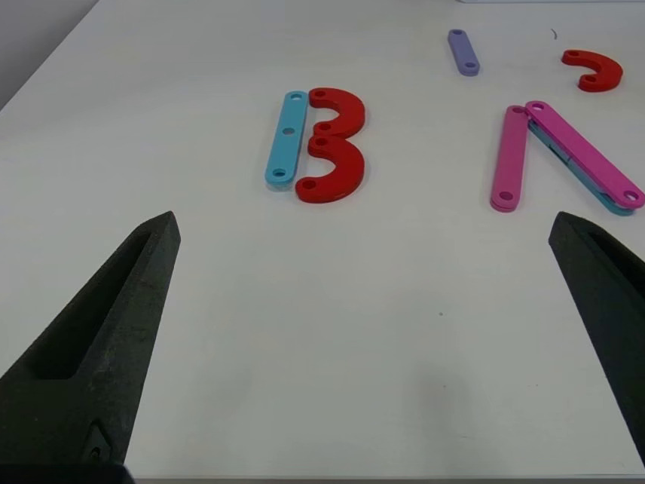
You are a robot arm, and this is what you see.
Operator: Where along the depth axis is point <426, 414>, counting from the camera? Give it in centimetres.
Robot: 22.7 cm from the camera.
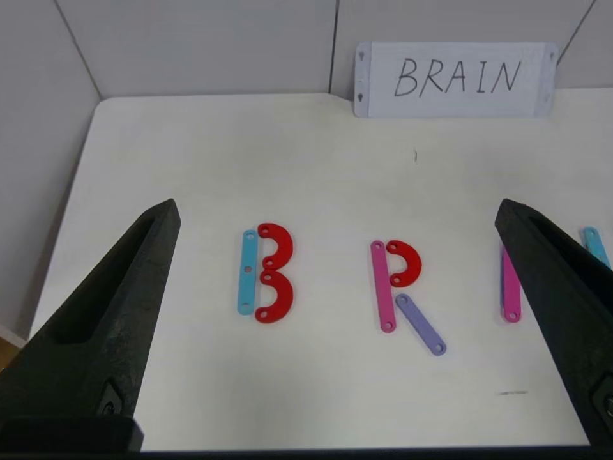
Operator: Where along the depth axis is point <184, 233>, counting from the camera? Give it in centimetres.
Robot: 56.7 cm from the camera.
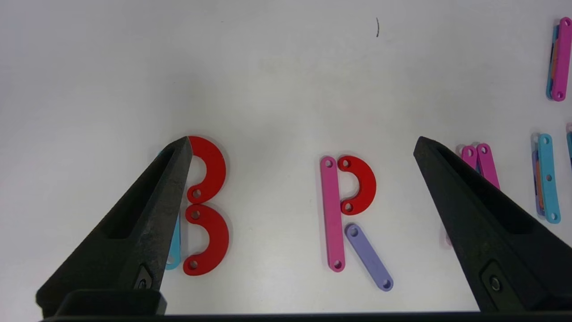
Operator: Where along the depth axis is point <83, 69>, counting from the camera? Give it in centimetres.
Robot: 30.6 cm from the camera.
